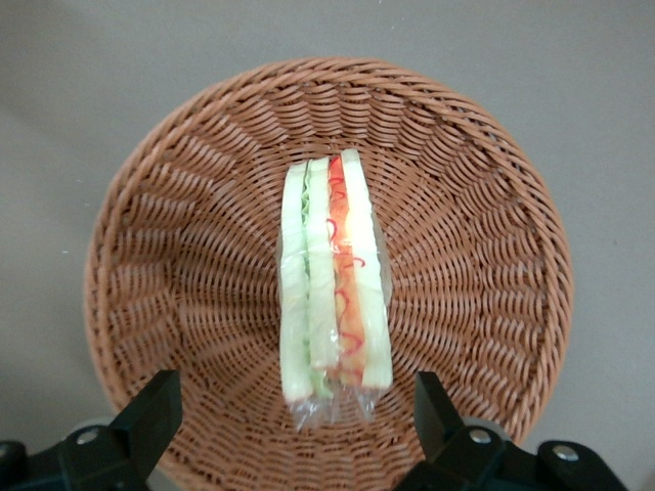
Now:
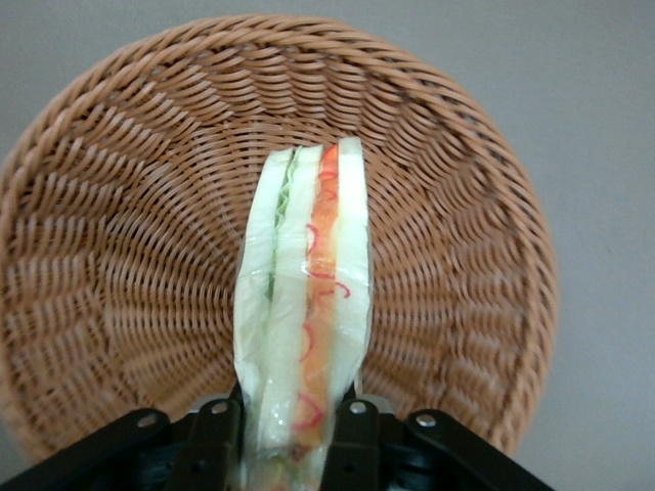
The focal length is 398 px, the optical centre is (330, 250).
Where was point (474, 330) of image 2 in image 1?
[500, 315]
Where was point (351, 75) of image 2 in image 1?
[393, 103]
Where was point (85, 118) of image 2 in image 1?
[174, 147]
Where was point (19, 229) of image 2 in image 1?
[120, 241]
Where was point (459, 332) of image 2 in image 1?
[486, 318]
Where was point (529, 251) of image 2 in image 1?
[547, 245]
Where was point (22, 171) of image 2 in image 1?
[125, 192]
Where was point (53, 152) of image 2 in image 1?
[148, 176]
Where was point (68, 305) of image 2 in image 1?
[152, 304]
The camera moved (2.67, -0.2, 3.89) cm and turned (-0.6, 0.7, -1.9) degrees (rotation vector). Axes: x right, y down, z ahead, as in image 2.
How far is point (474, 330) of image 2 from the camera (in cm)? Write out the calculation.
In image 1: (500, 315)
Lens distortion: small
Without the rotation = (500, 315) rotated by (0.6, -0.7, 1.9) degrees = (492, 316)
Parallax in x = 492 - 474 = 18 px
Pixels from centre = 492 - 330 = 162 px
Depth = (focal length * move right - pixels from centre * move ahead) / parallax = (398 * 2.67 - 162 * 3.89) / 18 = (1062.66 - 630.18) / 18 = 432.48 / 18 = 24.0 cm
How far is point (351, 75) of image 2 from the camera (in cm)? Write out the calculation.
In image 1: (393, 103)
Lens distortion: small
Without the rotation = (393, 103) rotated by (0.6, -0.7, 1.9) degrees = (393, 101)
Parallax in x = 393 - 351 = 42 px
Pixels from centre = 393 - 330 = 63 px
Depth = (focal length * move right - pixels from centre * move ahead) / parallax = (398 * 2.67 - 63 * 3.89) / 42 = (1062.66 - 245.07) / 42 = 817.59 / 42 = 19.5 cm
